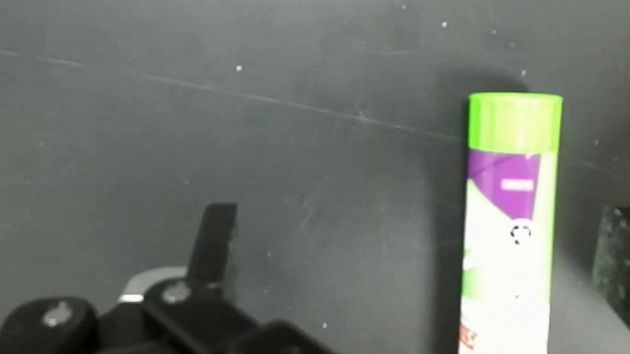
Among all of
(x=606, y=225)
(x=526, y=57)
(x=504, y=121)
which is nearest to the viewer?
(x=606, y=225)

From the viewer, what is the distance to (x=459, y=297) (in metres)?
0.22

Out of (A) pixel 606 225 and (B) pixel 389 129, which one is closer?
(A) pixel 606 225

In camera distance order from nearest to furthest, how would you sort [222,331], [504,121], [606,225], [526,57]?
[222,331] < [606,225] < [504,121] < [526,57]

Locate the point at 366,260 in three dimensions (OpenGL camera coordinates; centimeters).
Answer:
(1.7, -2.7, -22.1)

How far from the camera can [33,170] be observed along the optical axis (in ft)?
0.70

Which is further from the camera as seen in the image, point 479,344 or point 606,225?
point 479,344

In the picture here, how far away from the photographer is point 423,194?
217 millimetres

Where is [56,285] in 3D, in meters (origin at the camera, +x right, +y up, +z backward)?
(-0.086, -0.036, -0.221)

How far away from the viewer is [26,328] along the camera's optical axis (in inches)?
4.02

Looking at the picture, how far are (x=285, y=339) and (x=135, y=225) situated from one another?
0.13 metres

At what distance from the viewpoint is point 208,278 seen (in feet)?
0.40

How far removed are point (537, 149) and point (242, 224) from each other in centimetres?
9.4

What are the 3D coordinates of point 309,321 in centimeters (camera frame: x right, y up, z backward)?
(-0.2, -4.8, -22.4)

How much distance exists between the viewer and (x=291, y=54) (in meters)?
0.21

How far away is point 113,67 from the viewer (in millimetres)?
209

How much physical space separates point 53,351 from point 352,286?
0.14 meters

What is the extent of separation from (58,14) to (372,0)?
0.10 metres

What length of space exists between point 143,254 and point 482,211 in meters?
0.11

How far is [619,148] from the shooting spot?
0.22m

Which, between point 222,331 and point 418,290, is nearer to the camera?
point 222,331

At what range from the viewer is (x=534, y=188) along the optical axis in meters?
0.19

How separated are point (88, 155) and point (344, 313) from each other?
0.323 ft
